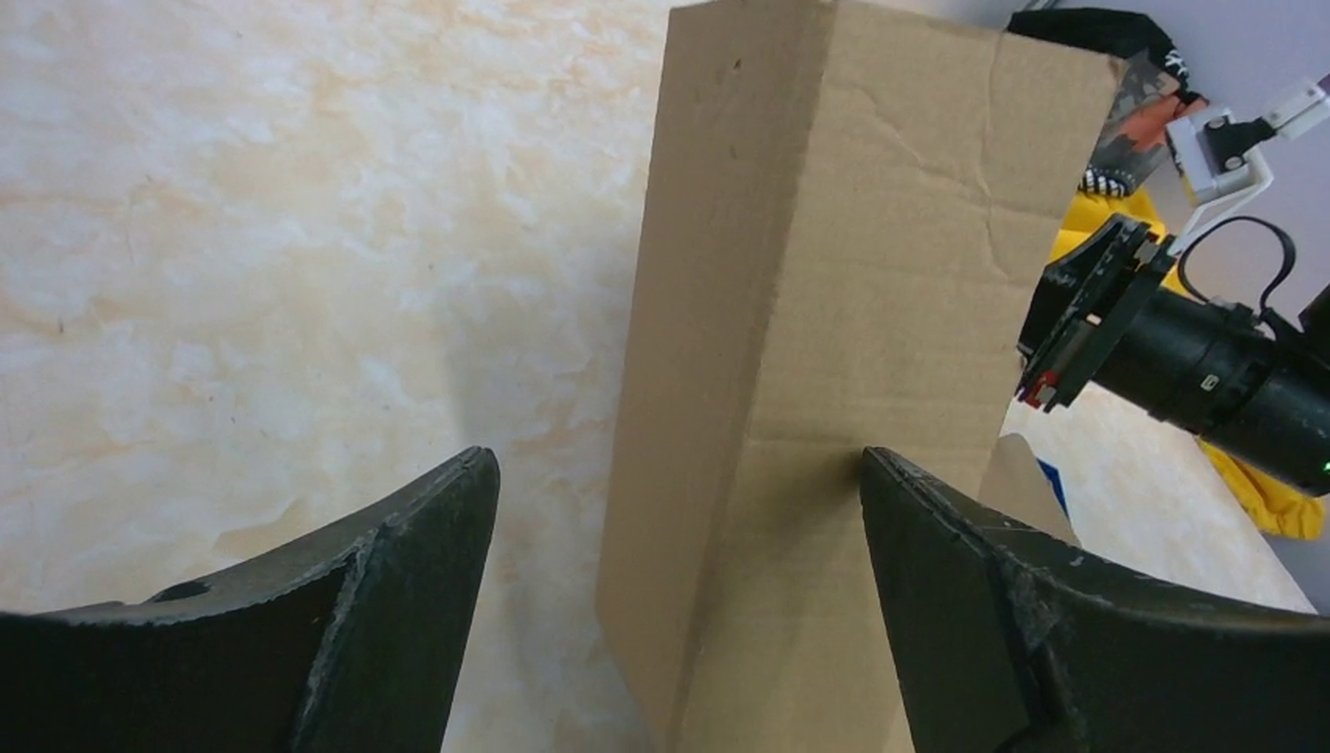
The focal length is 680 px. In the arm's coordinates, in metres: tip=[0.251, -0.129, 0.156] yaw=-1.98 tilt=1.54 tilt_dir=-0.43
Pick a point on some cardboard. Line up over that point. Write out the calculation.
Cardboard: pixel (874, 132)
Spot straight below the gripper: (498, 642)
Offset right in the image: about 0.006 m
Offset up in the image: about 0.036 m
Image right, in the arm's axes = (cos(yaw), sin(yaw)) = (cos(-1.98), sin(-1.98)) = (-0.398, -0.917)
Image up, in the arm's axes = (-sin(yaw), cos(yaw)) = (0.917, -0.398)
Move = offset right * image right + offset up * image up = 0.006 * (-0.398, -0.917) + 0.036 * (0.917, -0.398) = (0.031, -0.020) m
Target = tip + move = (0.251, -0.129) + (0.031, -0.020) = (0.282, -0.149) m
Distance to move = sqrt(0.031^2 + (-0.020)^2) = 0.037 m
Lined up before the move (within 0.02 m)? 0.037 >= 0.02, so no
